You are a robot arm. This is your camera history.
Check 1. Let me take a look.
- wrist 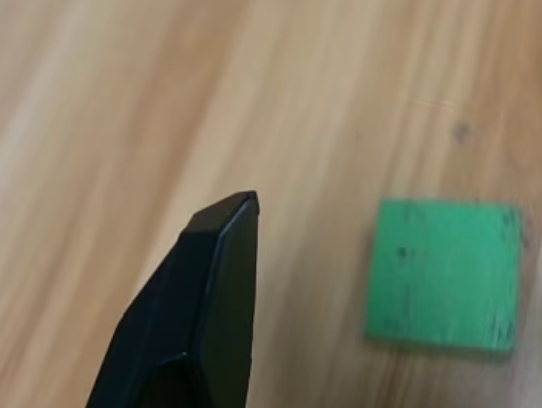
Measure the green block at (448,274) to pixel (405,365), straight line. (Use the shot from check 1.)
Around 1.8 in
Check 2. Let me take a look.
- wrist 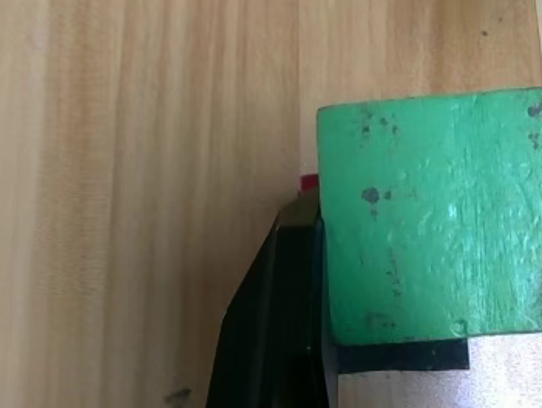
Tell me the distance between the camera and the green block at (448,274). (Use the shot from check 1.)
Around 6.5 in
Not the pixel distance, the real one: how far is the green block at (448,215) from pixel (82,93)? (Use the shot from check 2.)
Around 5.6 in
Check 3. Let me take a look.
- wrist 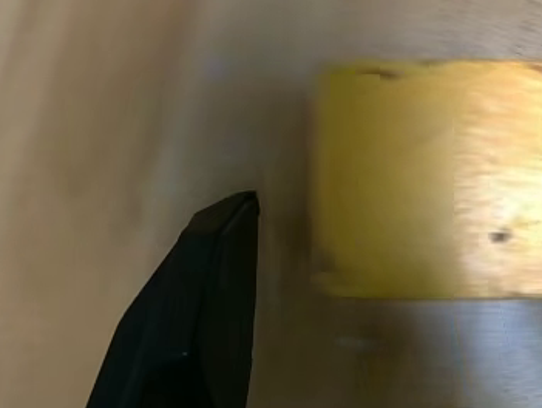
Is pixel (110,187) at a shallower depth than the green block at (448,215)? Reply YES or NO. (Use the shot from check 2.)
NO
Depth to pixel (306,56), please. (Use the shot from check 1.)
Around 9.8 in
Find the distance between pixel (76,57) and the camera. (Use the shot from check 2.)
Around 8.1 in
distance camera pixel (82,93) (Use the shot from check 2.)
Around 8.0 in
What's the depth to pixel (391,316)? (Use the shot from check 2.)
Around 3.9 in
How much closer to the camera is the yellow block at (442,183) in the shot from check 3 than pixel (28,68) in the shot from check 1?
7.6 in
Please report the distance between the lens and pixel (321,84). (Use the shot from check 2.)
Around 7.7 in
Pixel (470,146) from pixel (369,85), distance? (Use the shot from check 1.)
Around 1.9 in
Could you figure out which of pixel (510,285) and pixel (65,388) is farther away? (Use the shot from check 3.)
Pixel (65,388)
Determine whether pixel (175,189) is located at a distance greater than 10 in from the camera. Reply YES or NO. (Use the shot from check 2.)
NO
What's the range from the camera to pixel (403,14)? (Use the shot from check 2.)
Around 7.8 in
